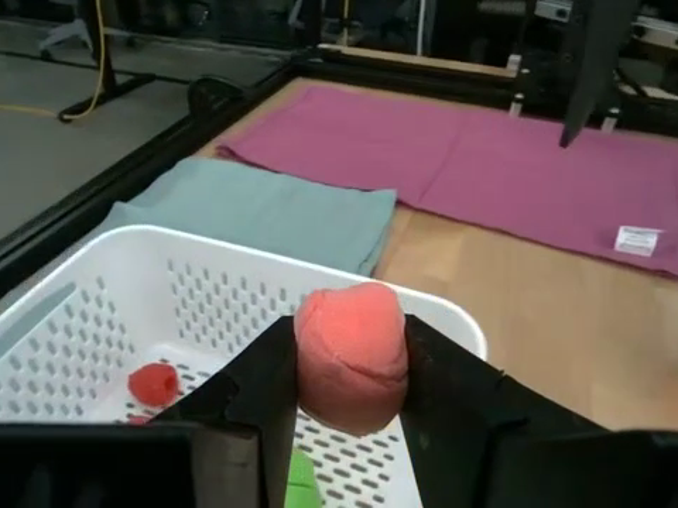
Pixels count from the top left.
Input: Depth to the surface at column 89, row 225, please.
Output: 36.8 cm.
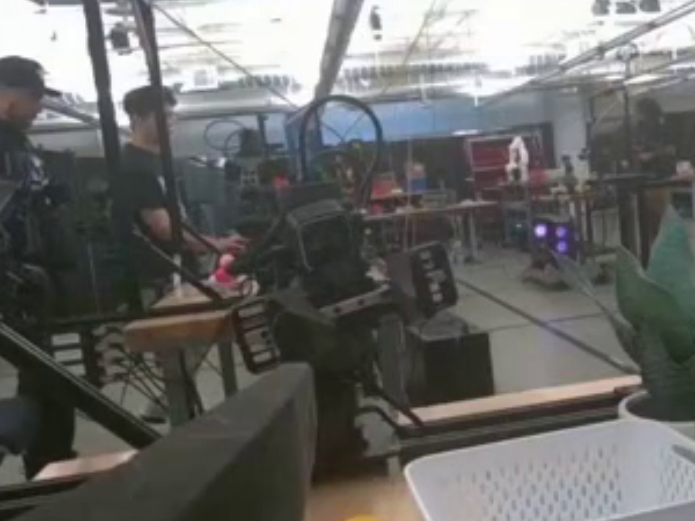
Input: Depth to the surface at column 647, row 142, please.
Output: 427.3 cm.
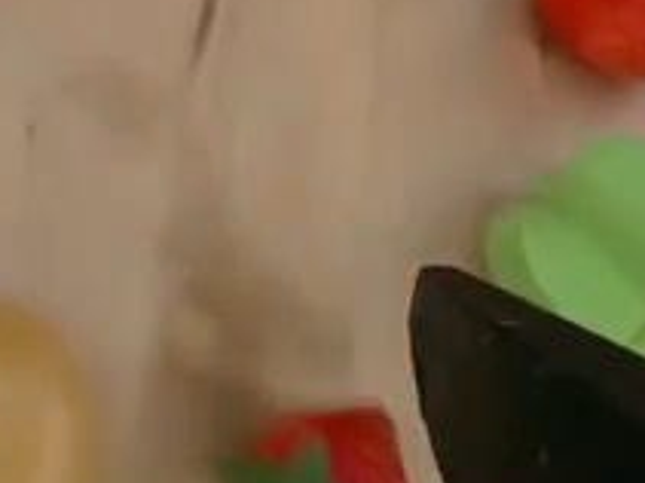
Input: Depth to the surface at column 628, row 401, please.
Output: 8.2 cm.
